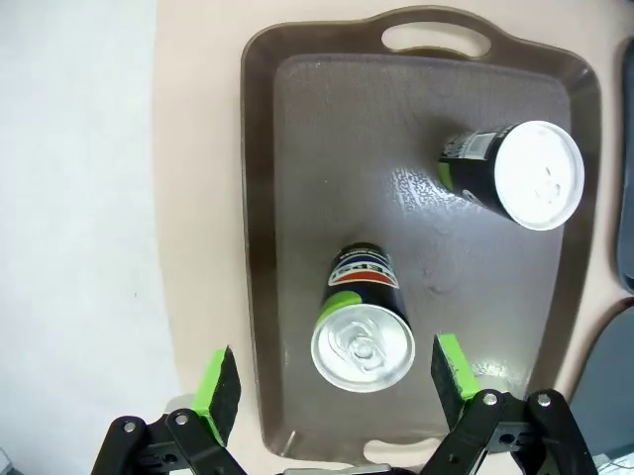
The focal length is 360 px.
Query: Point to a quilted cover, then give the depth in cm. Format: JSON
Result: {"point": null, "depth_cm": null}
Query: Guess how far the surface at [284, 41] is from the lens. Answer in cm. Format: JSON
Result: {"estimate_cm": 23.6}
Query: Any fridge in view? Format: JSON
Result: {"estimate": false}
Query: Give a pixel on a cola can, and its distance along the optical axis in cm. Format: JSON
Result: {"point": [364, 344], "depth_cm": 17.5}
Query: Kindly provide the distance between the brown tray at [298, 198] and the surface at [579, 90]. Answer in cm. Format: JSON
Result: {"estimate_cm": 25.6}
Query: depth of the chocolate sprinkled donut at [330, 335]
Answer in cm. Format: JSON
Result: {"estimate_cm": null}
